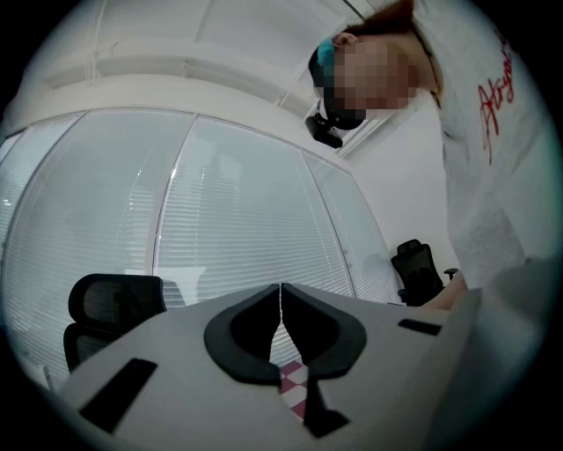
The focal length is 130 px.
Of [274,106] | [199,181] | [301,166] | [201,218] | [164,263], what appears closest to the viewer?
[164,263]

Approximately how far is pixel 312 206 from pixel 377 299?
1054 mm

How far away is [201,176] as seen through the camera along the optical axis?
628mm

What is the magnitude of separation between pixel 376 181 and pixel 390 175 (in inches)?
9.22

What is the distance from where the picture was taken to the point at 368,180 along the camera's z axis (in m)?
1.900

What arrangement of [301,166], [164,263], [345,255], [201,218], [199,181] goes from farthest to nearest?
[301,166] > [345,255] > [199,181] > [201,218] > [164,263]

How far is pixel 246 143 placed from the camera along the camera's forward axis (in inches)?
37.61

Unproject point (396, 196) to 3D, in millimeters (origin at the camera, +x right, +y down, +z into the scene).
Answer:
(1630, -380, 1537)

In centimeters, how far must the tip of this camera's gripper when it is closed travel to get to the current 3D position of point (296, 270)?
62.2

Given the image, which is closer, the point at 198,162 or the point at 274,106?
the point at 198,162

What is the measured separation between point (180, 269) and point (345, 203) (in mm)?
1465

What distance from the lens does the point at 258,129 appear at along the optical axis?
1129 mm

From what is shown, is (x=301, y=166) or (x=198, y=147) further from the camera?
(x=301, y=166)

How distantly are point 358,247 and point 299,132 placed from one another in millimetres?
1653

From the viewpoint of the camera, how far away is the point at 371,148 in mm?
1853

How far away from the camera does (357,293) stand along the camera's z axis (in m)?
0.859

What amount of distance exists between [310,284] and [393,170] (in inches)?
82.21

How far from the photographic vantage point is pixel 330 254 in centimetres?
88.9

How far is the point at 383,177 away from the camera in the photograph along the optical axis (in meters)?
1.705

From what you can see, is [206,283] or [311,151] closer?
[206,283]

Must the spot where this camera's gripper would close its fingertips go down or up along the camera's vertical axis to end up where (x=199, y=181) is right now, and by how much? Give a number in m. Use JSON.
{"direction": "up", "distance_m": 0.271}

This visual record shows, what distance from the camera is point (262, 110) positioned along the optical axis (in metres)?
1.432

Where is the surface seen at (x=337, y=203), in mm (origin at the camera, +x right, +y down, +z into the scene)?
(549, -204, 1259)

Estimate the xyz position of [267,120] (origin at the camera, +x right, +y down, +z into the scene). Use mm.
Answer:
(-173, -1232, 1344)

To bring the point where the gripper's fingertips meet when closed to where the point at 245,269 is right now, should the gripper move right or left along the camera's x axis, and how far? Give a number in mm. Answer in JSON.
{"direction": "left", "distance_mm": 170}

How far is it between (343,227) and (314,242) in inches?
17.09

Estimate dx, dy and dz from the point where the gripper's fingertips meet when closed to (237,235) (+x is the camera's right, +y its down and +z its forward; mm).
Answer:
(-220, 5, 501)
